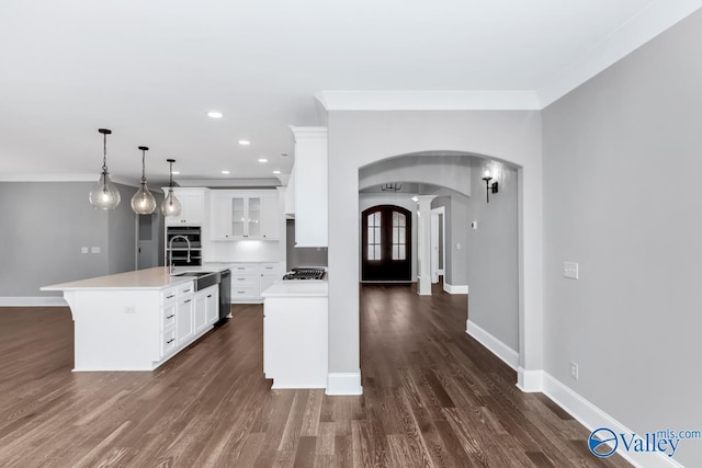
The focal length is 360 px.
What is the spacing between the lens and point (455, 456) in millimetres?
2209

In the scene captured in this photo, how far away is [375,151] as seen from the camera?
3.13 meters

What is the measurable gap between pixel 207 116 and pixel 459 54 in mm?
2556

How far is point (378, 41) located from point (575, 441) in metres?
2.91

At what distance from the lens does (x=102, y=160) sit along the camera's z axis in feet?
18.7

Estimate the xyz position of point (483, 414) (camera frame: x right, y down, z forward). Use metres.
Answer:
(1.01, 1.38, 2.71)

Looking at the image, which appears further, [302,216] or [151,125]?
[151,125]

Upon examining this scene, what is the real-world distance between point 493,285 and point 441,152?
5.94ft

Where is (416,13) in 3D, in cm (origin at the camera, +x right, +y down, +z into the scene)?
(37, -123, 200)

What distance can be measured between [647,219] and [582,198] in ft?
1.93

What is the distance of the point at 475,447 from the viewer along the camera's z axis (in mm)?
2297

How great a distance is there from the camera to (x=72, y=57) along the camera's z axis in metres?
2.47

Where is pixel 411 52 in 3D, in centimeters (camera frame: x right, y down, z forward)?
(41, -123, 241)

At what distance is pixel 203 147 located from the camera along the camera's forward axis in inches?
195

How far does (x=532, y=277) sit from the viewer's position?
3125 millimetres

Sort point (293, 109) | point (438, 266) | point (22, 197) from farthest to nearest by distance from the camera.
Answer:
point (438, 266) > point (22, 197) > point (293, 109)

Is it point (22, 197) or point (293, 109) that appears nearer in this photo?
point (293, 109)

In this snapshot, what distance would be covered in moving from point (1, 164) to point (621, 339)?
864 centimetres

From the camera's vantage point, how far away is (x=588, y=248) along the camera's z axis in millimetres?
2553

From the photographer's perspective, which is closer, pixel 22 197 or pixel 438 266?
pixel 22 197

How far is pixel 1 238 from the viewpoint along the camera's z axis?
691 centimetres

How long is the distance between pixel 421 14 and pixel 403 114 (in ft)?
3.75

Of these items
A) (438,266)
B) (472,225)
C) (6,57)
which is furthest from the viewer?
(438,266)
